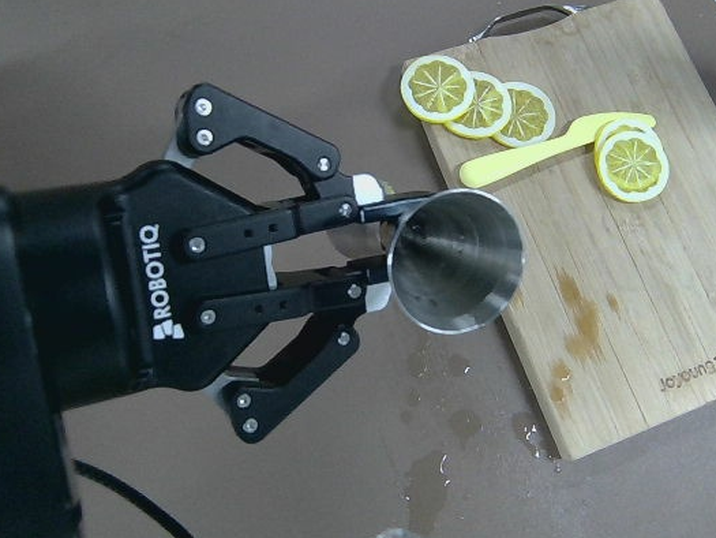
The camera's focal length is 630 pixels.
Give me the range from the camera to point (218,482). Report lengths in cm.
The depth is 43.5cm.
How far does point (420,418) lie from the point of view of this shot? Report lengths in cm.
Looks like 45.9cm.
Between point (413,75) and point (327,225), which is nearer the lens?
Pretty sure it's point (327,225).
